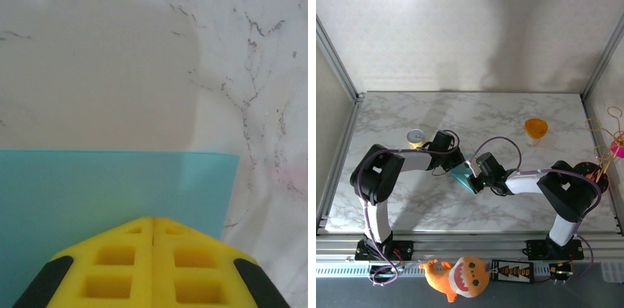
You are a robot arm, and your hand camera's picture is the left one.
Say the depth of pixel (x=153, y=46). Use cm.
About 8 centimeters from the camera.
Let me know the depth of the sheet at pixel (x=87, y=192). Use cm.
About 7 centimeters from the camera.
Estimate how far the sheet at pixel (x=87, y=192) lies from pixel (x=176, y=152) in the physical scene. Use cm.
4 centimeters or so.
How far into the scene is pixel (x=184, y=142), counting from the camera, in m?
Maybe 0.09 meters.
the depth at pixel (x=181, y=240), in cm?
Somewhere near 7 centimeters.
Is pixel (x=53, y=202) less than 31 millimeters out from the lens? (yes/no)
no
